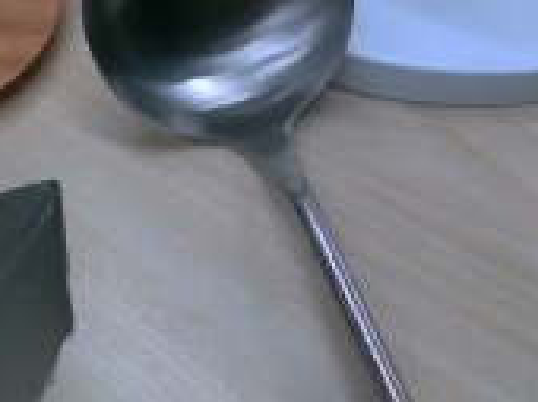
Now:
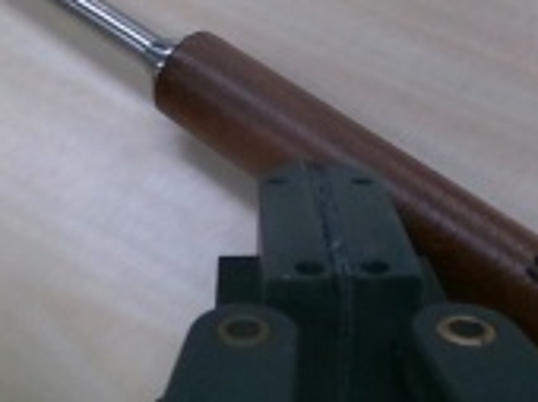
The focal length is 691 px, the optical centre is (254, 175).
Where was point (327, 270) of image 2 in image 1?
on the gripper
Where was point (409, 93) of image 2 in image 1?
out of view
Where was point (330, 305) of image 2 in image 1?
on the gripper
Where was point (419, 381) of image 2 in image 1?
on the gripper
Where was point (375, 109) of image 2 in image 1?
out of view
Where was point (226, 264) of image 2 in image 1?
on the gripper
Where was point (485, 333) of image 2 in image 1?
on the gripper
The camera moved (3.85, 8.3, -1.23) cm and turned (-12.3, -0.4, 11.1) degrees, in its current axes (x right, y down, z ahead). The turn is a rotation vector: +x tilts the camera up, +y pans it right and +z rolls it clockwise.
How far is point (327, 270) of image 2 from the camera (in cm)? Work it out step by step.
In image 1: it moves with the camera, so can't triangulate
Estimated depth ~ 7.5 cm
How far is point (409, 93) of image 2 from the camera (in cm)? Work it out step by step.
In image 1: out of view, so can't triangulate
Estimated depth ~ 13.2 cm
